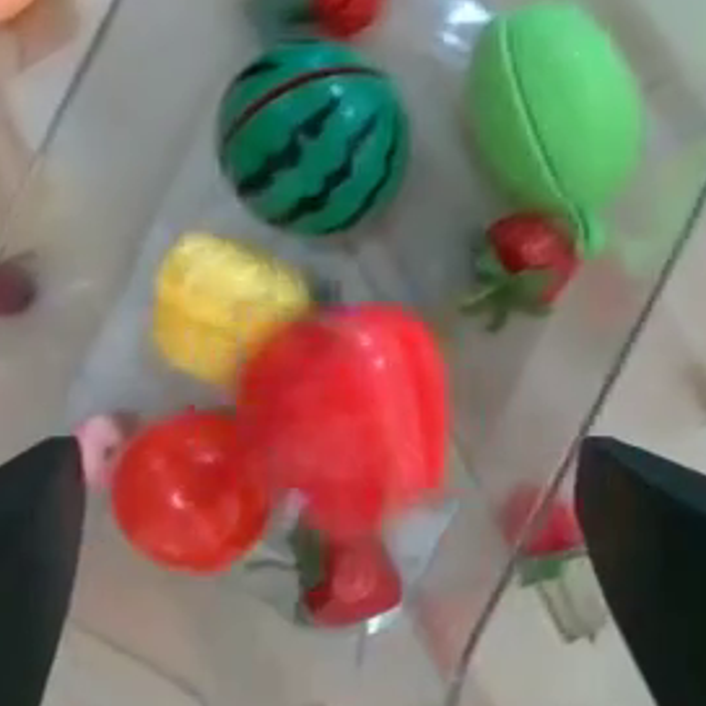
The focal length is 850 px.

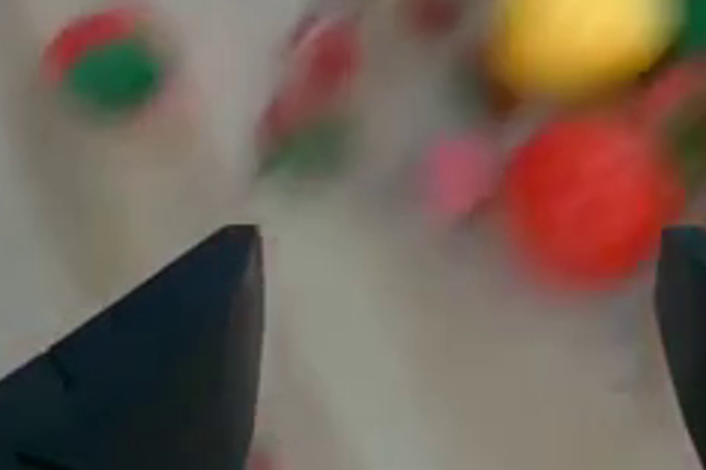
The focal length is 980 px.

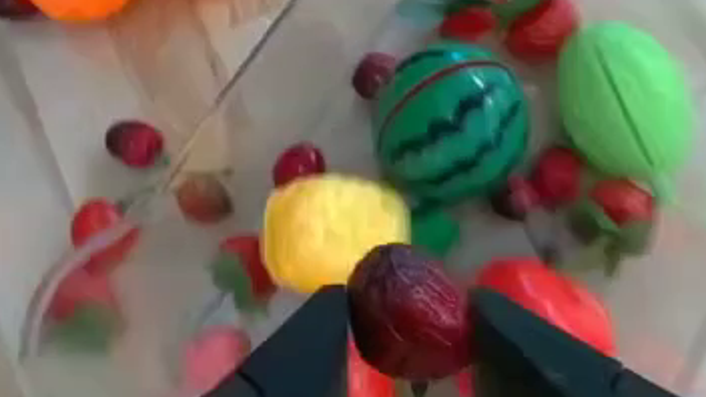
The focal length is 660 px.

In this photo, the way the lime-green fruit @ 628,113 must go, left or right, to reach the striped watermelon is left.
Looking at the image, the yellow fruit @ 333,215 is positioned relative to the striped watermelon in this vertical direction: down.
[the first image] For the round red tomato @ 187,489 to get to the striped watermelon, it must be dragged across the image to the right.
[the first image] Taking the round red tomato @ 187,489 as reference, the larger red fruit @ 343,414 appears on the right side in the photo.
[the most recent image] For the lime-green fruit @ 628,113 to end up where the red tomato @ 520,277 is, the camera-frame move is 48mm left, 61mm down and 22mm back.
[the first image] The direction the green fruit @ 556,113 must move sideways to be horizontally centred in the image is left.
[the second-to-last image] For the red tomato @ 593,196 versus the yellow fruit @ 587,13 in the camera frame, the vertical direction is down.
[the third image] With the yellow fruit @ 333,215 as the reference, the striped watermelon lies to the right in the picture.
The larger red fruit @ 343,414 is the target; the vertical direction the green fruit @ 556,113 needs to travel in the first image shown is down.
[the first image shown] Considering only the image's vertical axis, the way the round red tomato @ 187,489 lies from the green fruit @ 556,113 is down.
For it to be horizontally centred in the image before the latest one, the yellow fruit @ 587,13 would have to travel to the left.
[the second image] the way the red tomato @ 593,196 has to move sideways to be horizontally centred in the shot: left.
